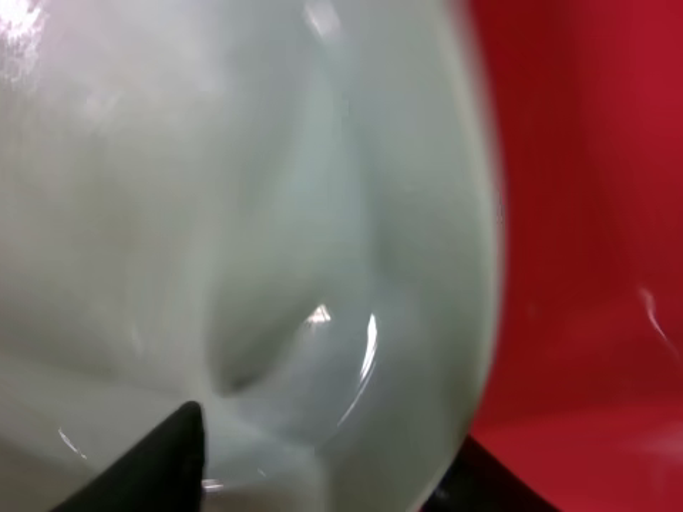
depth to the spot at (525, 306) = 84mm
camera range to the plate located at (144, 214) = 89mm
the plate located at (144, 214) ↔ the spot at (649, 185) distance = 87mm
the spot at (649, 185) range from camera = 71mm
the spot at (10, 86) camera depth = 82mm
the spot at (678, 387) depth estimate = 86mm
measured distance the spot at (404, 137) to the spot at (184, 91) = 38mm
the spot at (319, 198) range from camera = 81mm
